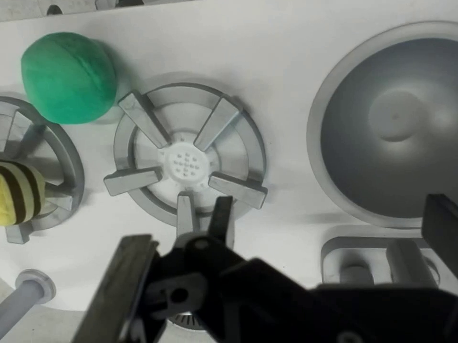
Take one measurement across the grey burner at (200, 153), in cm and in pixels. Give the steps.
Real size ~ 13.8 cm
Edges: (116, 171), (262, 141)
Apparent size = sqrt((262 - 116)**2 + (171 - 141)**2) = 149 px
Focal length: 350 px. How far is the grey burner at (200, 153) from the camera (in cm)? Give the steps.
Depth = focal length * real size / apparent size = 350 * 13.8 / 149 = 32.4 cm
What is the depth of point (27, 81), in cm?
26.2
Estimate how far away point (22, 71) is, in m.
0.263
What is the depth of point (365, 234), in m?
0.320
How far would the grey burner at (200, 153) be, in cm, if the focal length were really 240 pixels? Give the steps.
Depth = focal length * real size / apparent size = 240 * 13.8 / 149 = 22.2 cm
